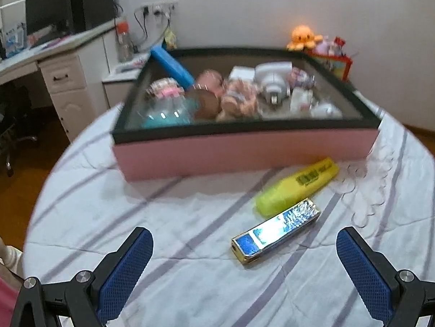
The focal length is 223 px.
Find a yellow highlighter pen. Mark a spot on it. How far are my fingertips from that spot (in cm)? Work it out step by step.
Where the fingertips would meet: at (242, 222), depth ≈ 13.1 cm
Yellow highlighter pen: at (297, 187), depth ≈ 19.9 cm
Ahead = object depth - fingertip depth = 19.9 - 13.1 = 6.8 cm
Right of the fingertips ≈ 5.0 cm
Down from the fingertips ≈ -1.4 cm
Distance = √(ahead² + right² + down²) = √(6.8² + 5.0² + (-1.4)²) = 8.6 cm
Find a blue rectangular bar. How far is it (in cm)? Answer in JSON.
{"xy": [172, 67], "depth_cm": 30.9}
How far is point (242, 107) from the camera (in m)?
0.25
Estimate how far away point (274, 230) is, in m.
0.17
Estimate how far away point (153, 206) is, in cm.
18.5
